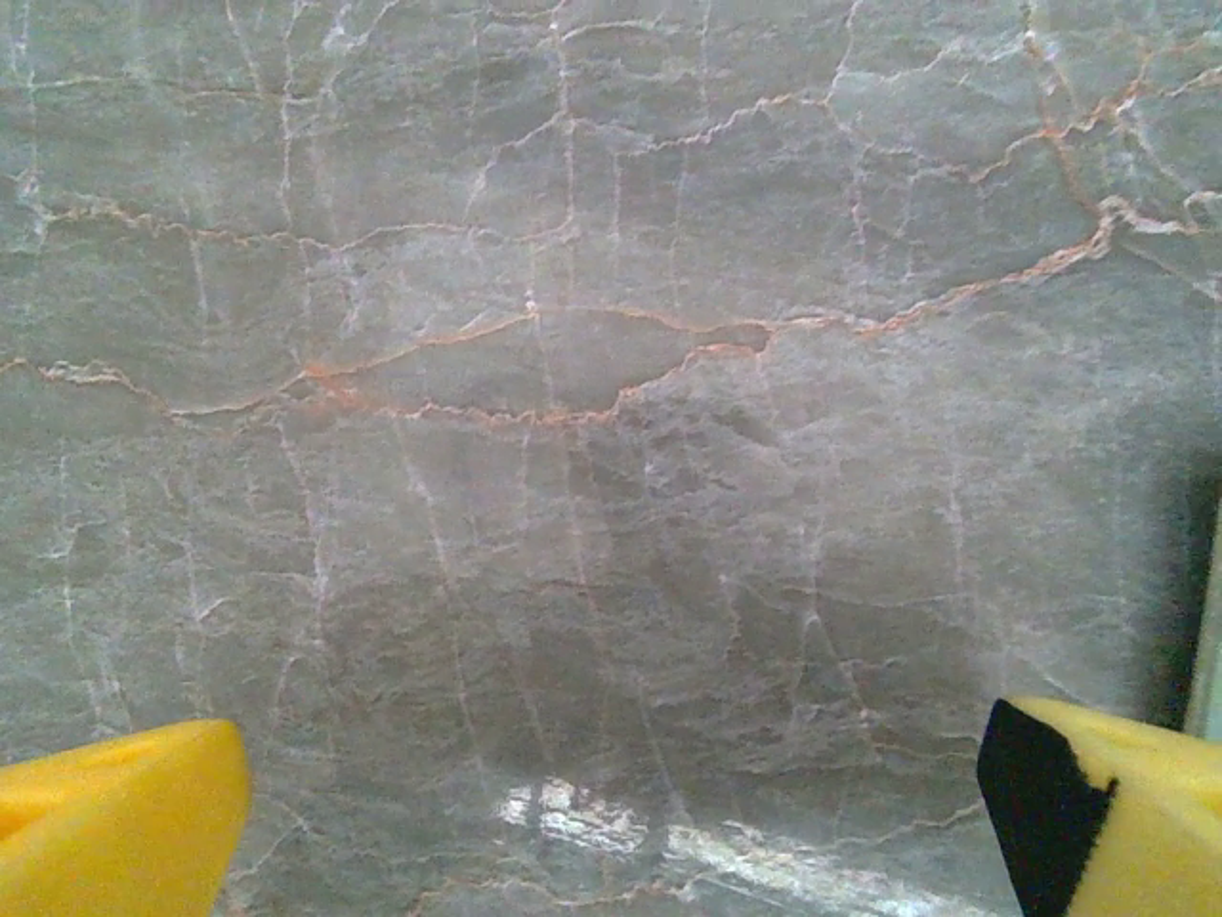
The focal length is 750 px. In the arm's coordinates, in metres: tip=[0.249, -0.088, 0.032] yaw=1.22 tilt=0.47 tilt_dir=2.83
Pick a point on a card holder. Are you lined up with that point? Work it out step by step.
Card holder: at (1207, 633)
Going straight down, the gripper lands at: (616, 683)
Offset right in the image ≈ 0.088 m
Offset up in the image ≈ 0.007 m
Image right, in the arm's axes = (cos(yaw), sin(yaw)) = (cos(1.22), sin(1.22)) = (0.344, 0.939)
Image up, in the arm's axes = (-sin(yaw), cos(yaw)) = (-0.939, 0.344)
Move = offset right × image right + offset up × image up = 0.088 × (0.344, 0.939) + 0.007 × (-0.939, 0.344) = (0.024, 0.085) m
Target = tip + move = (0.249, -0.088) + (0.024, 0.085) = (0.273, -0.003) m
Distance to move = √(0.024² + 0.085²) = 0.088 m
Lined up (within 0.02 m)? 0.088 ≥ 0.02, so no
